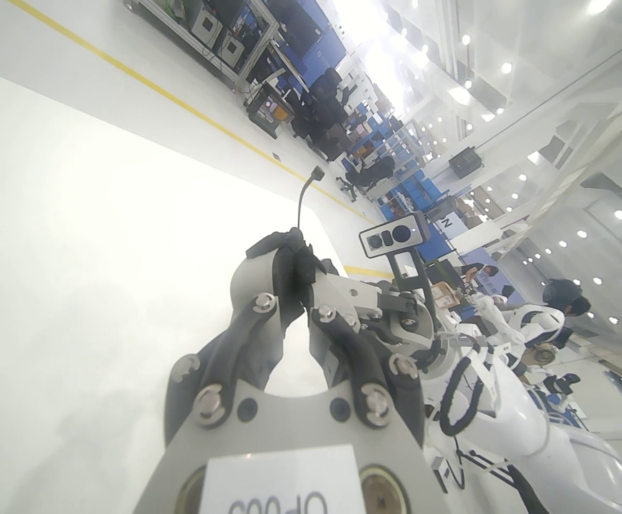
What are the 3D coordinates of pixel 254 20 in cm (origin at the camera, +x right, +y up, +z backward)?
(-55.8, 292.3, -269.7)

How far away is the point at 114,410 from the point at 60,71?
1933 millimetres

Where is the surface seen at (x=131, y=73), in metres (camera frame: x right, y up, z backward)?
(-1.285, 1.391, -1.657)

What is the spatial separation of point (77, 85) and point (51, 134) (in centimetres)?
153.1

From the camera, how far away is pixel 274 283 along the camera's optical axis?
13.1 cm

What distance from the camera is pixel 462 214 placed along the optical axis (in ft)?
21.906

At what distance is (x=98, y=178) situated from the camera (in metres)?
0.337

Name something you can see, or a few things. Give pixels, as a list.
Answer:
- zip tie (316,174)

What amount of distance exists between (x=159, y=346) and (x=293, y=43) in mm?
3688

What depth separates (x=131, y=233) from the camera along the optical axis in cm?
32.9

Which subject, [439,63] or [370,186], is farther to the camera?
[439,63]

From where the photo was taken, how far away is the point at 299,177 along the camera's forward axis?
122.78 inches

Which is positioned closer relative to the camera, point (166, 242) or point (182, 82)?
point (166, 242)

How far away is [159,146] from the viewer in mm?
470

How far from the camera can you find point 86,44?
1.474m

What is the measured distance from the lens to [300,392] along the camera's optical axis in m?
0.398

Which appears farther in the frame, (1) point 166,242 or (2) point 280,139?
(2) point 280,139

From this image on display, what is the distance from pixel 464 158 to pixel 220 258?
25.299ft
